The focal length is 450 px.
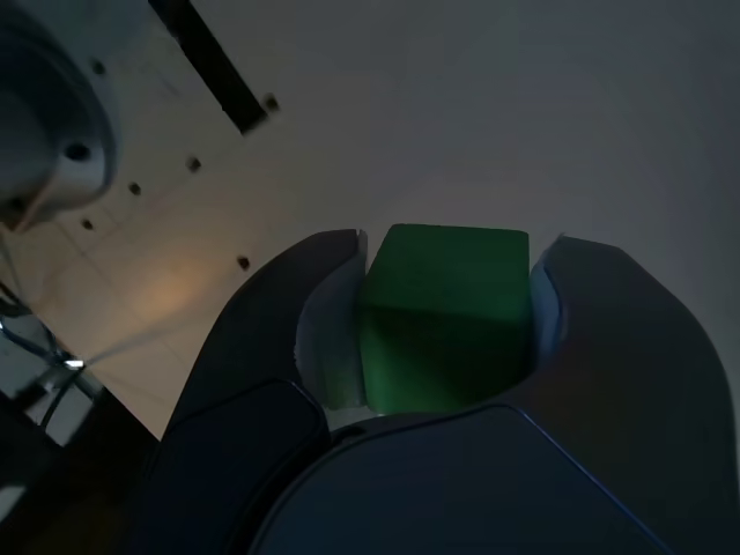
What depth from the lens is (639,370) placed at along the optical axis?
65 mm

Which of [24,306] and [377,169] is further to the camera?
[24,306]

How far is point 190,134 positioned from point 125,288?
14.7cm

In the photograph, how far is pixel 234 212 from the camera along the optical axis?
275 millimetres

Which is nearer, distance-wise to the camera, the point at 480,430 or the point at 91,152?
the point at 480,430

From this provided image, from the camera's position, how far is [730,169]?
19.2 cm

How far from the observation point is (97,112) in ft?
0.850

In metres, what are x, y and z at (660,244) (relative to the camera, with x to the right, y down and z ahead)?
(0.142, -0.016, 0.216)

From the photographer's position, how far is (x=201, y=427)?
68 mm

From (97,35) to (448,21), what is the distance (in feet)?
0.610

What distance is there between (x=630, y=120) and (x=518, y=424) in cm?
18.4

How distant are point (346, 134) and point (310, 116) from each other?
0.81 inches

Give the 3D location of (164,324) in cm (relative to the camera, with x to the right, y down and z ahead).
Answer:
(-15.6, 3.6, 34.7)

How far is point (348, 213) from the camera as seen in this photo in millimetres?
254

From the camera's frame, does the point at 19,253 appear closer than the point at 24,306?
Yes

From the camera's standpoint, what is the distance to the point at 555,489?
5.2 cm

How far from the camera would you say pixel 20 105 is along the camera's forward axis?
9.64 inches
